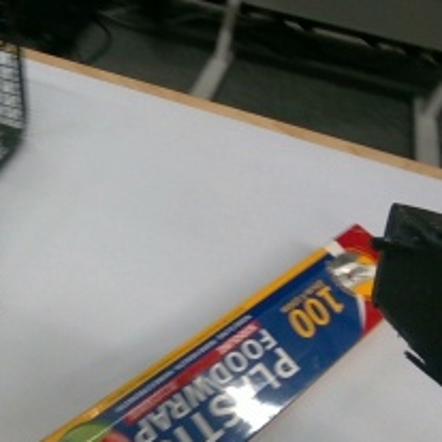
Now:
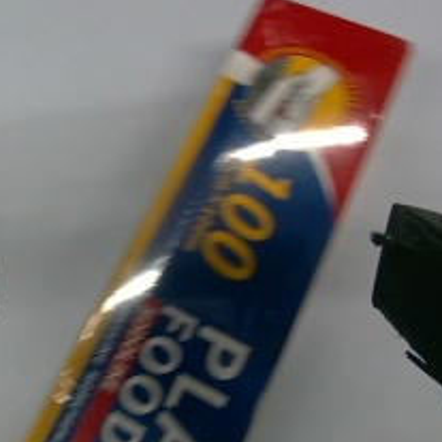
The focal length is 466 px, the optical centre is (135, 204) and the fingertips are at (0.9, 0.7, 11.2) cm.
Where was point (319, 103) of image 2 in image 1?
[368, 280]
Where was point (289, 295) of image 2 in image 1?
[328, 355]
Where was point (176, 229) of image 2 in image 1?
[278, 301]
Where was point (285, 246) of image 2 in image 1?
[332, 333]
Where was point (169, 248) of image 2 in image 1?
[272, 308]
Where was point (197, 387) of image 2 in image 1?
[266, 373]
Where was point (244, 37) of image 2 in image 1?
[339, 237]
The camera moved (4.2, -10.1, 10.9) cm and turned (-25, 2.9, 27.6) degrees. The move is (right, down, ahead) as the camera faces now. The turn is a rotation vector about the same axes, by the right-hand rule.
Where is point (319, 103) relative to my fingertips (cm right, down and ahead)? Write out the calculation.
Same point in image 1: (368, 280)
Lens distortion: small
Corrected for the turn = (368, 280) rotated by (25, -2.9, -27.6) degrees = (315, -39)
Parallax in y = -39 − 103 = -142 px
Pixels from centre = -39 − 204 = -243 px
Depth = (focal length × move down − pixels from centre × move ahead) / parallax = (466 × (-10.1) − (-243) × 10.9) / (-142) = (-4706.6 − (-2648.7)) / (-142) = -2057.9 / (-142) = 14.5 cm
Right of the camera = (x − centre x) × depth / focal length = (319 − 135) × 14.5 / 466 = 5.7 cm
Down from the camera = (y − centre y) × depth / focal length = (103 − 204) × 14.5 / 466 = -3.1 cm
Offset = (right, down, depth) − fingertips = (5.7, -3.1, 14.5) − (0.9, 0.7, 11.2) = (4.8, -3.8, 3.3) cm
Between the fingers? no
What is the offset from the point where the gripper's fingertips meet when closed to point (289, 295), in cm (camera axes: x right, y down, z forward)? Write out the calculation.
Same point in image 1: (328, 355)
Lens distortion: small
Corrected for the turn = (328, 355) rotated by (25, -2.9, -27.6) degrees = (300, 55)
Parallax in y = 55 − 295 = -240 px
Pixels from centre = 55 − 204 = -149 px
Depth = (focal length × move down − pixels from centre × move ahead) / parallax = (466 × (-10.1) − (-149) × 10.9) / (-240) = (-4706.6 − (-1624.1)) / (-240) = -3082.5 / (-240) = 12.8 cm
Right of the camera = (x − centre x) × depth / focal length = (289 − 135) × 12.8 / 466 = 4.2 cm
Down from the camera = (y − centre y) × depth / focal length = (295 − 204) × 12.8 / 466 = 2.5 cm
Offset = (right, down, depth) − fingertips = (4.2, 2.5, 12.8) − (0.9, 0.7, 11.2) = (3.3, 1.8, 1.6) cm
Between the fingers? no
